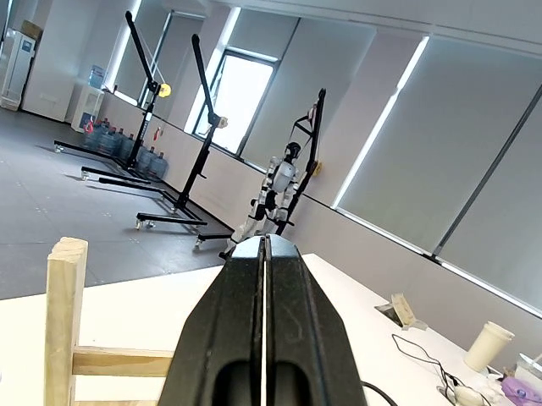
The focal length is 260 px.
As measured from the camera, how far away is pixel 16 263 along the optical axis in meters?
1.405

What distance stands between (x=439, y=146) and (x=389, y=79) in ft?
2.567

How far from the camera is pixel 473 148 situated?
2077mm

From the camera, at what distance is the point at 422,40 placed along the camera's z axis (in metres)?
2.253

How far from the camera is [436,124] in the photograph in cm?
220.8

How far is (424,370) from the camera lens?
0.774m

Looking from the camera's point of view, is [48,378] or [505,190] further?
[505,190]

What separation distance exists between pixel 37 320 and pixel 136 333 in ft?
0.468

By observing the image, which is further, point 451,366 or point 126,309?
point 451,366

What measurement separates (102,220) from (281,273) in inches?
102.24

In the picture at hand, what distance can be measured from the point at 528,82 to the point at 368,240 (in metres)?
1.685

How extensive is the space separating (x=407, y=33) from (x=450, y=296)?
2.308 meters

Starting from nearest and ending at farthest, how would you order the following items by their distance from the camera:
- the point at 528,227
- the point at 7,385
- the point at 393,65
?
the point at 7,385
the point at 528,227
the point at 393,65

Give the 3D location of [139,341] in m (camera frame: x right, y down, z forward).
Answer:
(-0.222, 0.203, 0.436)

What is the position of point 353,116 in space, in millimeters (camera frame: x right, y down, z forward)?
(816, -1038, 2539)

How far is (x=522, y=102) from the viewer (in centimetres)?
192.5

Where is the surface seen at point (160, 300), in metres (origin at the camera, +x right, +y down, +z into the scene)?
(-0.234, 0.168, 0.547)

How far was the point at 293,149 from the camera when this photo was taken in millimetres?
2095

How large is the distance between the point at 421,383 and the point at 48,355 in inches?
33.51

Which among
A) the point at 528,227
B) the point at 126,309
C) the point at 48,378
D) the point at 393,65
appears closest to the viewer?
the point at 48,378

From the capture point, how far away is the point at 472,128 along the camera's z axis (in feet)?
6.825

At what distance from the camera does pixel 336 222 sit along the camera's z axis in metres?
2.599

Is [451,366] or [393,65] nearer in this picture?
[451,366]
